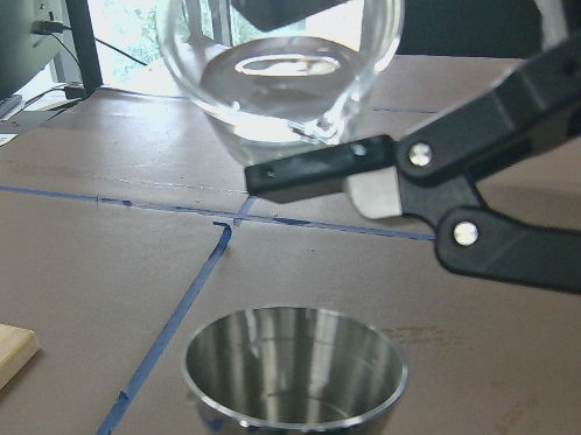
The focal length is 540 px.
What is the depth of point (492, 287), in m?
0.463
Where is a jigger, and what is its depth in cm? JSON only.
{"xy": [295, 386], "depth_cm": 19.1}
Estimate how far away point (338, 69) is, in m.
0.126
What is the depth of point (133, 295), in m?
0.470
